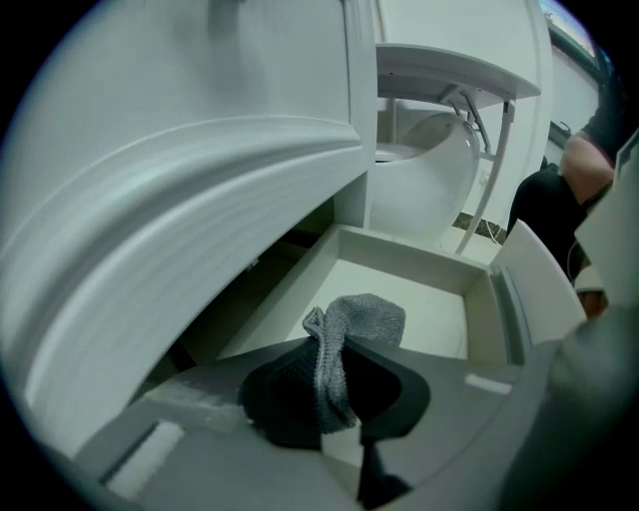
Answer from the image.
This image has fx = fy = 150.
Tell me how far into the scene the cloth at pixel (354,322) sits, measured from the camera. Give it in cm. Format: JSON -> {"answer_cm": 11.2}
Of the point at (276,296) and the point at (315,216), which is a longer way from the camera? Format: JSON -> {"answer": "point at (315,216)"}
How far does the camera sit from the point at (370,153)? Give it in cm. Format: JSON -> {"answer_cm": 16.1}
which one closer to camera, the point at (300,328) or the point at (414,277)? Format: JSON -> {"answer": "point at (300,328)"}
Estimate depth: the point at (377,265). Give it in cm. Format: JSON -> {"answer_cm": 22.1}
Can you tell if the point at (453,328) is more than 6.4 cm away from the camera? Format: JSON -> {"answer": true}
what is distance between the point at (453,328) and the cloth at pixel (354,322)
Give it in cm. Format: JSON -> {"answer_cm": 15.0}
